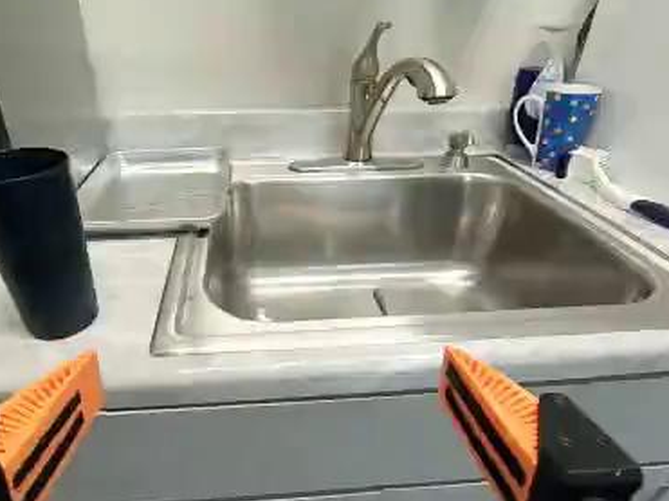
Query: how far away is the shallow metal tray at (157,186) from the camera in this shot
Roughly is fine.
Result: 71cm.
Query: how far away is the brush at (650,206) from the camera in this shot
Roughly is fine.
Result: 70cm.
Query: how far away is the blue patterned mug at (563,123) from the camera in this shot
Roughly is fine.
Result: 83cm.
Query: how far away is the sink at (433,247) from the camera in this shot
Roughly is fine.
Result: 90cm.
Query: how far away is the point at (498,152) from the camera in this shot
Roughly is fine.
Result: 97cm.
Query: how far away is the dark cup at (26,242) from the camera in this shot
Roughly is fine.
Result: 33cm.
